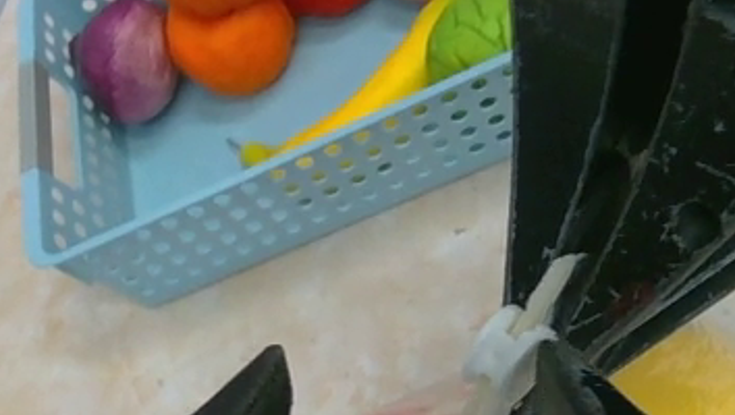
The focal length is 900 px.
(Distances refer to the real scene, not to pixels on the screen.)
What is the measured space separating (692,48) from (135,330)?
439 mm

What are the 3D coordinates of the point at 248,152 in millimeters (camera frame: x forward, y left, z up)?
(520, 67, 31)

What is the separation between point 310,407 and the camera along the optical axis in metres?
0.445

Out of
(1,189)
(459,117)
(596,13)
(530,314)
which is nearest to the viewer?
(596,13)

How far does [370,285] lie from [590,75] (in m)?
0.336

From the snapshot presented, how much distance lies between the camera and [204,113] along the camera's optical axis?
56.3 cm

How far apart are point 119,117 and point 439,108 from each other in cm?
22.2

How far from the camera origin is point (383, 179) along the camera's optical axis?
1.491 ft

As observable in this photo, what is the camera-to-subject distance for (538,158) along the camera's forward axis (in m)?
0.153

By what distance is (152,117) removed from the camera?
0.552 metres

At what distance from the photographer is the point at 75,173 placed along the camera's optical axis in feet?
1.836

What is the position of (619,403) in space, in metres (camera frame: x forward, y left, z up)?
(0.115, -0.033, -0.026)

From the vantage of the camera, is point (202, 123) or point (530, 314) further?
point (202, 123)

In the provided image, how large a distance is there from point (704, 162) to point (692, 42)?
22mm

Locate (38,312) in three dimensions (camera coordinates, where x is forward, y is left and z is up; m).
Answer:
(0.545, 0.196, -0.063)

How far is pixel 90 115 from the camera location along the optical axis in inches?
21.63

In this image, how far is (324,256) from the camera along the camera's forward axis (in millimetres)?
484

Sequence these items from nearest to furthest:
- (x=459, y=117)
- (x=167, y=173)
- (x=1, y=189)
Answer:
(x=459, y=117)
(x=167, y=173)
(x=1, y=189)

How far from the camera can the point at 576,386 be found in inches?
4.79

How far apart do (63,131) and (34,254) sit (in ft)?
0.523

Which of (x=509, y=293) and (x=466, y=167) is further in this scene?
(x=466, y=167)

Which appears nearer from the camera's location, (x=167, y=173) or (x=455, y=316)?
(x=455, y=316)

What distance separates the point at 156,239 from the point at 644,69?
346 millimetres
